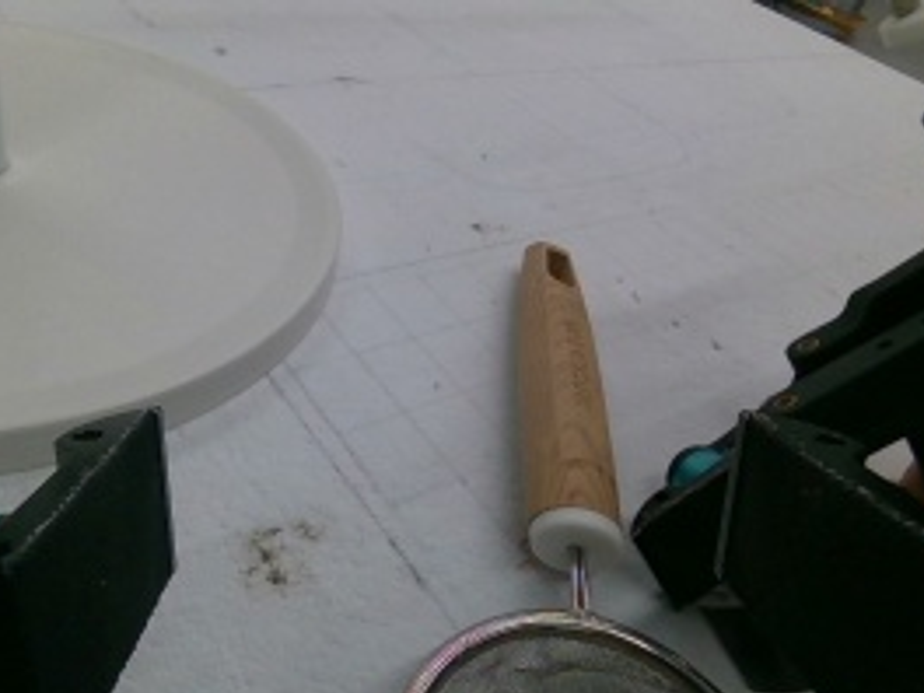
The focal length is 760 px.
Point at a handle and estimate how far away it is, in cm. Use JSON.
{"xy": [572, 509], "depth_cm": 15.6}
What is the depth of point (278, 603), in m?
0.150
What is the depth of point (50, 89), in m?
0.253
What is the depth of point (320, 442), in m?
0.182
